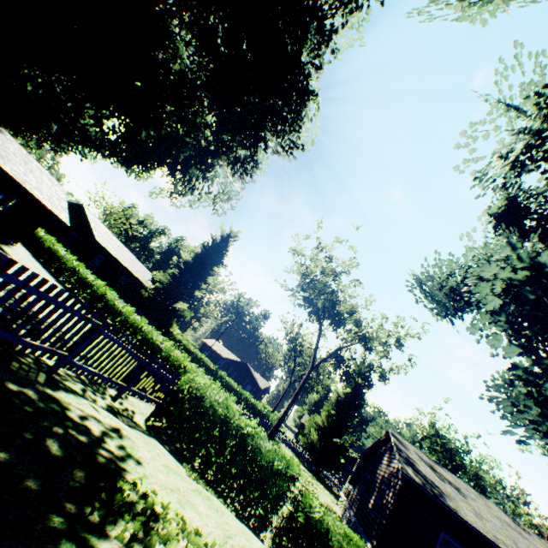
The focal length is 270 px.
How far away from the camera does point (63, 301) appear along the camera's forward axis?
16.5 ft

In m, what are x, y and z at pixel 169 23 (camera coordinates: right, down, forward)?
(-6.70, -16.14, 17.66)

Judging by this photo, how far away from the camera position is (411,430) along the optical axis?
7338 cm

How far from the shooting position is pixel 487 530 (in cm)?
1190

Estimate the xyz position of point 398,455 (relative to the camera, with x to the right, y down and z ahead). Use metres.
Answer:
(6.54, 9.55, 14.38)

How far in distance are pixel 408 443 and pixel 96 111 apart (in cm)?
2805

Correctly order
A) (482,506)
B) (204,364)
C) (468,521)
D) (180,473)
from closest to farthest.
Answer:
1. (180,473)
2. (468,521)
3. (482,506)
4. (204,364)

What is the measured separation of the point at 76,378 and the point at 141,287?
34872 mm

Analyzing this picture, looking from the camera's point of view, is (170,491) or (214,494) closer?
(170,491)

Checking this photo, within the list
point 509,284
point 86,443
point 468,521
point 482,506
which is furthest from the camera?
point 482,506

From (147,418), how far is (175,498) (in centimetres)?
643

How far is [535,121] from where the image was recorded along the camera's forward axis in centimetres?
1093

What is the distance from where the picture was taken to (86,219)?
3256 centimetres

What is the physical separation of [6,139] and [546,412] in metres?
33.8

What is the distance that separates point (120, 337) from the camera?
6582 mm

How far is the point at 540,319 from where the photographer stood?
877 centimetres

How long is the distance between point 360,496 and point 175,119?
3074 centimetres

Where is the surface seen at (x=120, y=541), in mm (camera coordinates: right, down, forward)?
(-1297, 2258, 2312)

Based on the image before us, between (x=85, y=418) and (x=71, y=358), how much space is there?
5.61 ft

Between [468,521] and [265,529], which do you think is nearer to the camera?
[265,529]

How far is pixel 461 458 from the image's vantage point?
4597 cm

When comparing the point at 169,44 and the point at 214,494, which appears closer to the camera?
the point at 214,494

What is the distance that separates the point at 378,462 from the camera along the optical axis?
1925cm
